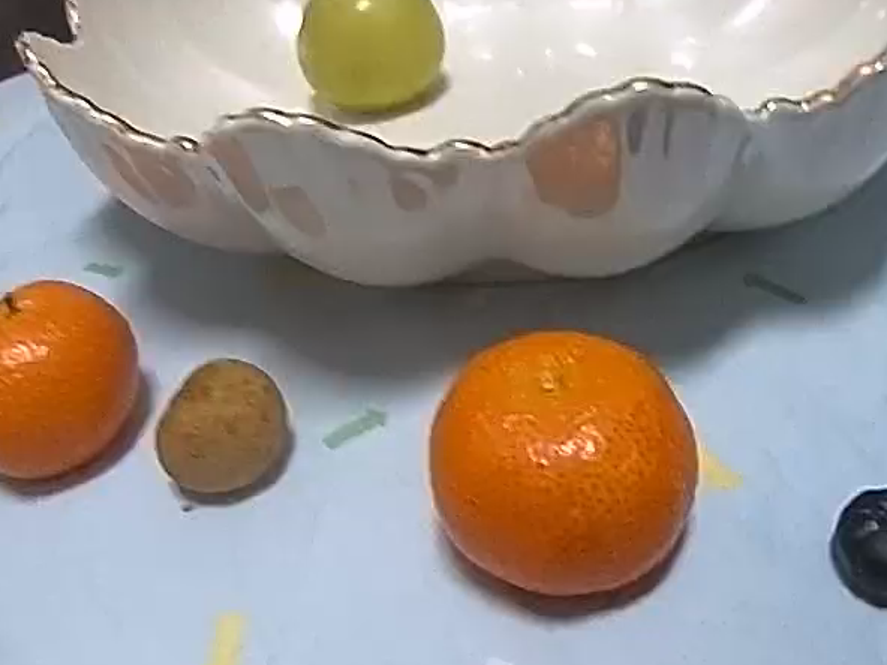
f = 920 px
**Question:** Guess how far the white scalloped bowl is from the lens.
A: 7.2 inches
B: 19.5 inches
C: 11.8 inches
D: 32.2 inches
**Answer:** C

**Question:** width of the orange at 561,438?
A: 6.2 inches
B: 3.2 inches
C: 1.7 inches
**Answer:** C

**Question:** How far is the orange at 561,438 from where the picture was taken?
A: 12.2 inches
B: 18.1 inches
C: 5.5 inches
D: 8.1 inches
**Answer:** C

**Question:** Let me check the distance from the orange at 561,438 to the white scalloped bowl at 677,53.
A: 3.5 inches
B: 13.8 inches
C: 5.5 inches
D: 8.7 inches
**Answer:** D

